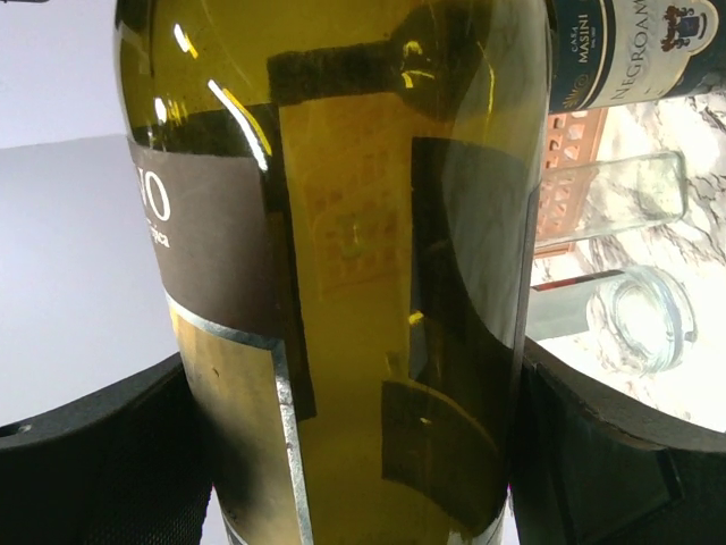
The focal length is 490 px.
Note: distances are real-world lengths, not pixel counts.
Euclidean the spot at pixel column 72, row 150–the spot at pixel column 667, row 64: 820 mm
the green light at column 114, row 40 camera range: not in this picture
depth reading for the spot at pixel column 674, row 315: 363 mm
